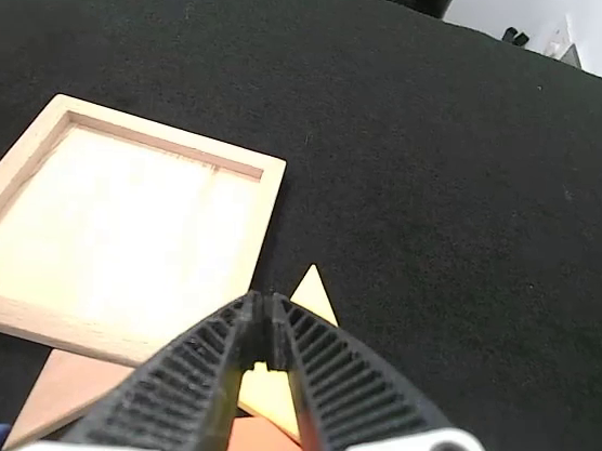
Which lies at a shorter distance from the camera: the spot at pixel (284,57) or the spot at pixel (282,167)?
the spot at pixel (282,167)
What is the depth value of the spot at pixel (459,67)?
33 cm
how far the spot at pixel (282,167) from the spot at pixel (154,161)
6 cm
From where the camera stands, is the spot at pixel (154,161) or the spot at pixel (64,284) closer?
the spot at pixel (64,284)
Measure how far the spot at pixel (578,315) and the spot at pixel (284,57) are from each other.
21 cm
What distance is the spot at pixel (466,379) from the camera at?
20 cm
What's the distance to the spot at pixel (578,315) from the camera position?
23 cm
